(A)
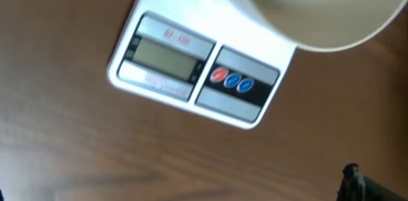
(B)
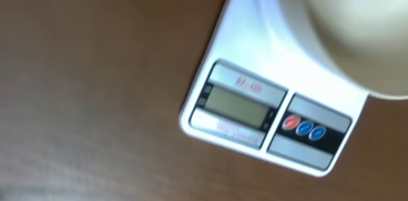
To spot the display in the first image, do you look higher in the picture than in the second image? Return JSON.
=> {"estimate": "yes"}
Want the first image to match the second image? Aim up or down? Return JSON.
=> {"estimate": "up"}
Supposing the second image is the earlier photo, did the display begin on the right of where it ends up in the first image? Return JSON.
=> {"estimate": "yes"}
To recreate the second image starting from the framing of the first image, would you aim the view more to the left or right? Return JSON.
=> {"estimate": "left"}
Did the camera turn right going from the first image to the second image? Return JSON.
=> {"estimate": "no"}
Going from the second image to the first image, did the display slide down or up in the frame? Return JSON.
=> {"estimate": "up"}
